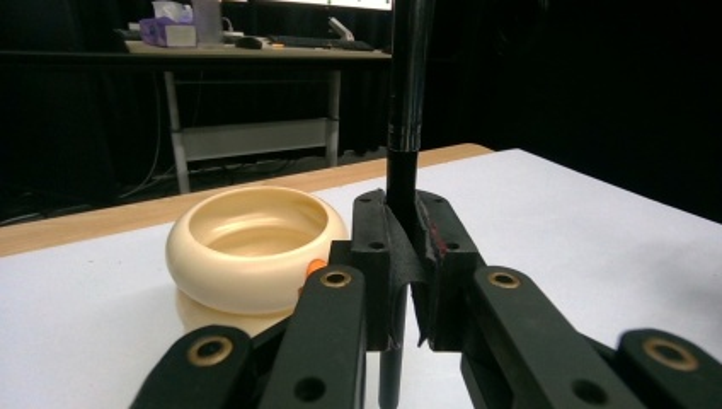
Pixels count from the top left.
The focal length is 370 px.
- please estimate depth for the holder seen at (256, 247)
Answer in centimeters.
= 25.6
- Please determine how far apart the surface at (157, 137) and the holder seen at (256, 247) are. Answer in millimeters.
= 1535
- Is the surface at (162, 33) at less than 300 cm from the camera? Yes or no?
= yes
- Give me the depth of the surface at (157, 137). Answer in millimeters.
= 1539
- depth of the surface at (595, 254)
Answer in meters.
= 0.399
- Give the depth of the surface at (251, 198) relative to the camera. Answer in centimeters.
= 25.1
